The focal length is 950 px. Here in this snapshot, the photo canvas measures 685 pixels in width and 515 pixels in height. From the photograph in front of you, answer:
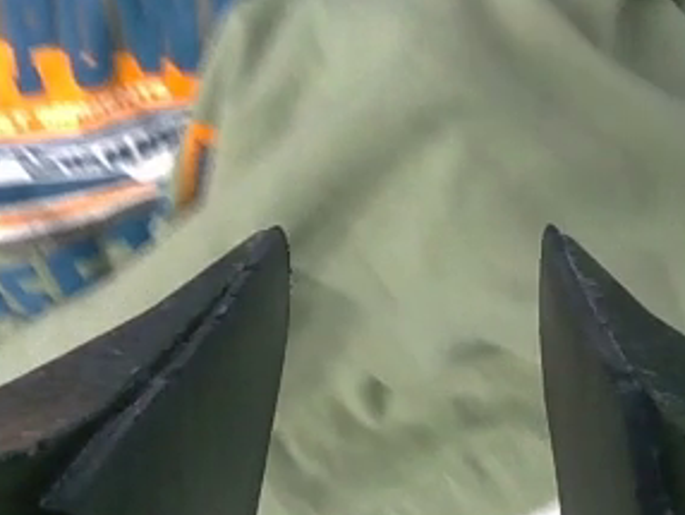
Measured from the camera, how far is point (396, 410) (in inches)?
11.47

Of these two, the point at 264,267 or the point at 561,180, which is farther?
the point at 561,180

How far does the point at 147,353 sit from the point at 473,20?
11.7 cm

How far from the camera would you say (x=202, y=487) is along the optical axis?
105 millimetres

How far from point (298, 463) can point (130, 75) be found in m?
0.129

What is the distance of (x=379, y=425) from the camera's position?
295 mm

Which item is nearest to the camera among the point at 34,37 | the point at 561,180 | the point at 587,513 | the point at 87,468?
the point at 87,468

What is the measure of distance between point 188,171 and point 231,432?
5.87 inches

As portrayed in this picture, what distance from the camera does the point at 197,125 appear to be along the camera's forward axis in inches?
9.69

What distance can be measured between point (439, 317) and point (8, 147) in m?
0.135

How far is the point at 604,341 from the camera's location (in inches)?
3.82

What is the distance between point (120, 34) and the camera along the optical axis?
0.803ft

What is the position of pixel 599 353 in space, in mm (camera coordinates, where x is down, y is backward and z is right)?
(10, -94, 26)

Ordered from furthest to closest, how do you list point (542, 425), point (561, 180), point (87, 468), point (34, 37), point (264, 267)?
point (542, 425) > point (34, 37) > point (561, 180) > point (264, 267) > point (87, 468)

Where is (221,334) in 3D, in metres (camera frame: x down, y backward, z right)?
(0.008, -0.110, -0.013)

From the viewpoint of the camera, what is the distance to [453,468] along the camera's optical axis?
0.941 feet

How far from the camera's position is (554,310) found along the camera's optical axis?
0.411 ft

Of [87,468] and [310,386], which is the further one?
[310,386]

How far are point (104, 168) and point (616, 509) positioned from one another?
213 millimetres

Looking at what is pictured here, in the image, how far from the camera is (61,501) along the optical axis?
2.71 inches

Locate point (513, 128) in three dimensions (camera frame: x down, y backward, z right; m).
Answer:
(-0.026, -0.189, 0.035)

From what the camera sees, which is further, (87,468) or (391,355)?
(391,355)
